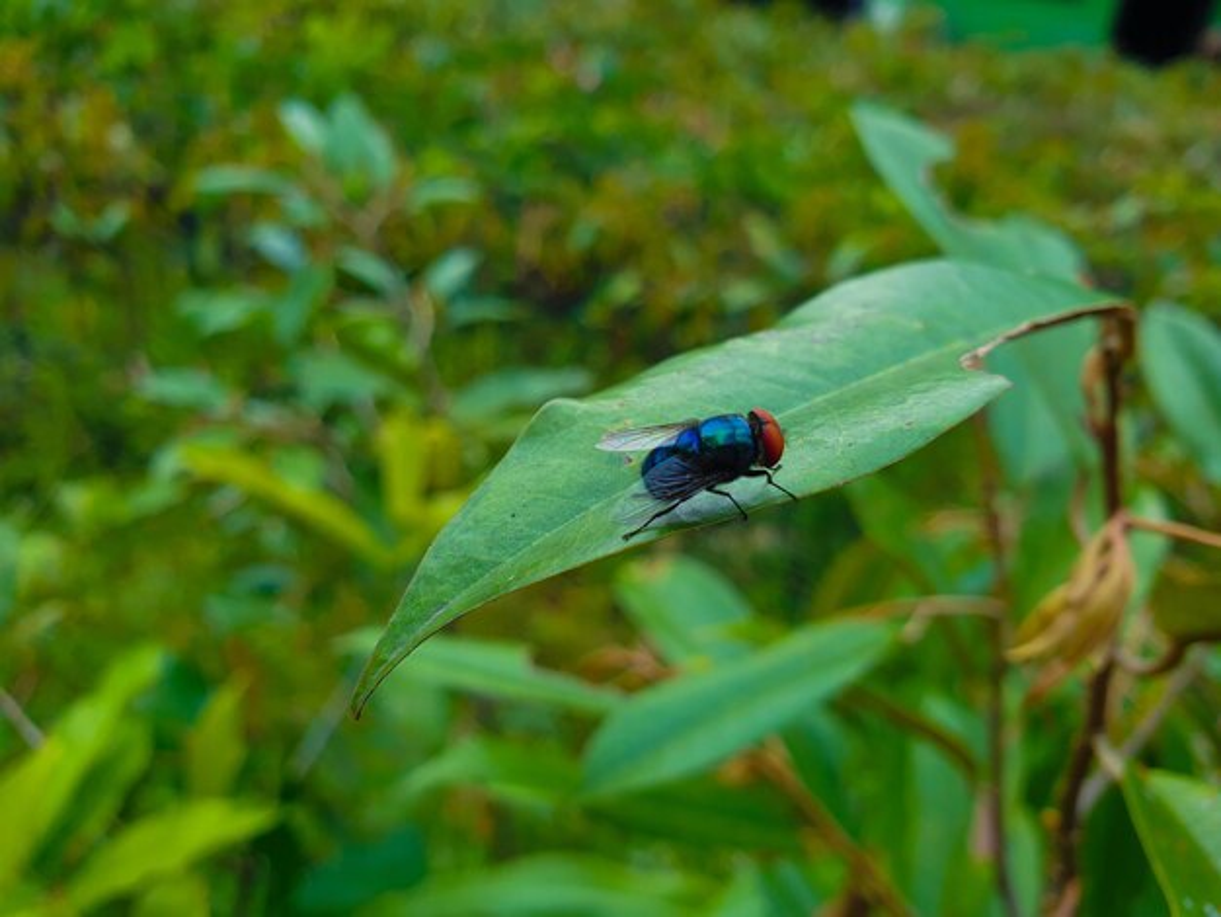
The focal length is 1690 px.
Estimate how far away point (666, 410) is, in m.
0.101
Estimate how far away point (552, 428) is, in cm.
9.8
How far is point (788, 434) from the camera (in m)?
0.101
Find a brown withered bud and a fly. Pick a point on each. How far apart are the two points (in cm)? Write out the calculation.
Brown withered bud: at (1079, 609), depth ≈ 12.2 cm
Fly: at (703, 457), depth ≈ 10.9 cm
Difference in the image plane ≈ 3.0 cm
Depth difference = 12.2 − 10.9 = 1.3 cm
Straight-line distance = √(difference in the image plane² + depth difference²) = √(3.0² + 1.3²) = 3.3 cm
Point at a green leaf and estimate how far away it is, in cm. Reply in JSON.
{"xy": [792, 367], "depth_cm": 10.5}
